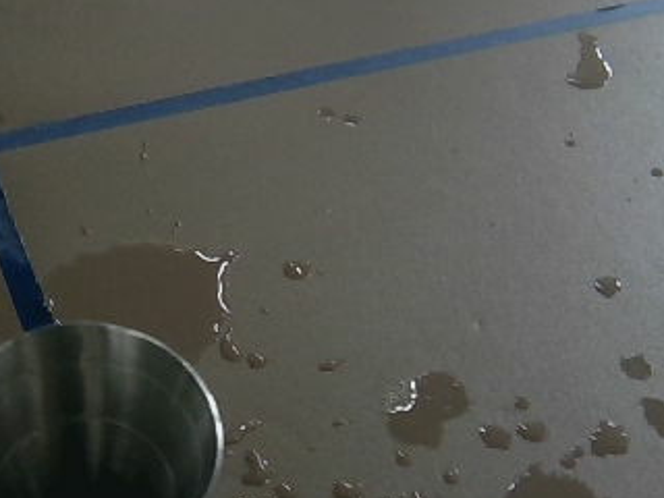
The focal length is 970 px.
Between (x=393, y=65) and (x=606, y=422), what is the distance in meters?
0.180

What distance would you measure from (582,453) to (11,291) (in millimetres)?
191

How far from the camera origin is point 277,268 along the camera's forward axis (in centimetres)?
33.9

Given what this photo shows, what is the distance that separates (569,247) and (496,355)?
0.205 ft

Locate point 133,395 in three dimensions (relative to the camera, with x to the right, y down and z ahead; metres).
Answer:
(-0.037, 0.028, 0.178)

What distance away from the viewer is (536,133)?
1.344ft

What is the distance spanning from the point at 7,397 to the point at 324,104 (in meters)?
0.251

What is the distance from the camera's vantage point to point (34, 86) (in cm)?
37.9

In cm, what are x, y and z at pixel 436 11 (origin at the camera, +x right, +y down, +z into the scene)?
(4.7, -10.9, 45.4)

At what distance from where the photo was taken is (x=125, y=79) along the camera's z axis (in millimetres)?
389

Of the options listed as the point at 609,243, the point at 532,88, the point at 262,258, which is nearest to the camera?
the point at 262,258

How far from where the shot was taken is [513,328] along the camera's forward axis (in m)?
0.340

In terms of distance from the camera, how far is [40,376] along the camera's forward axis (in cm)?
17.4

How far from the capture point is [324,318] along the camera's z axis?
12.93 inches

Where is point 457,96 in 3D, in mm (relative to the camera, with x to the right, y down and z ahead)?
(52, -64, 417)

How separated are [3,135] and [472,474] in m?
0.210

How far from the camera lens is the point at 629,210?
38.8 cm

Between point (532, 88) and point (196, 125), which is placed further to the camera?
point (532, 88)

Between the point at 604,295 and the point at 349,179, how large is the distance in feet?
0.332

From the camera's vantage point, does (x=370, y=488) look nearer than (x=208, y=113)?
Yes

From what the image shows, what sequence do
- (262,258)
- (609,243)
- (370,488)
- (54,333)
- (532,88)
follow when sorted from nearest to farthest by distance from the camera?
(54,333)
(370,488)
(262,258)
(609,243)
(532,88)

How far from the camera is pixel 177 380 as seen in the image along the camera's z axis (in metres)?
0.172

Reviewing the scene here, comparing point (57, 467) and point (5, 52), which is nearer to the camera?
point (57, 467)
